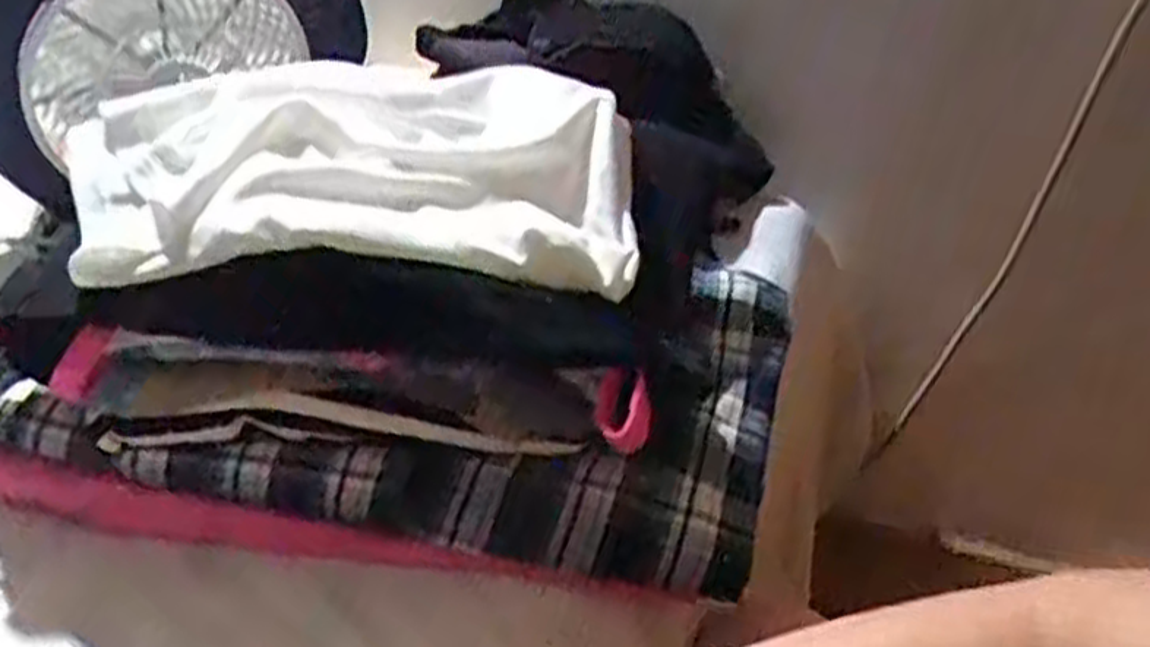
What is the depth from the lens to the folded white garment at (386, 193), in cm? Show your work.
Opposite edges: (68, 168), (633, 186)
Real size across the line of sight ≈ 26.1 cm
Size in the image = √((633 - 68)² + (186 - 168)²) = 565 px
Focal length ≈ 1060 px
Distance from the camera = focal length × real size / size in the image = 1060 × 26.1 / 565 = 49.0 cm
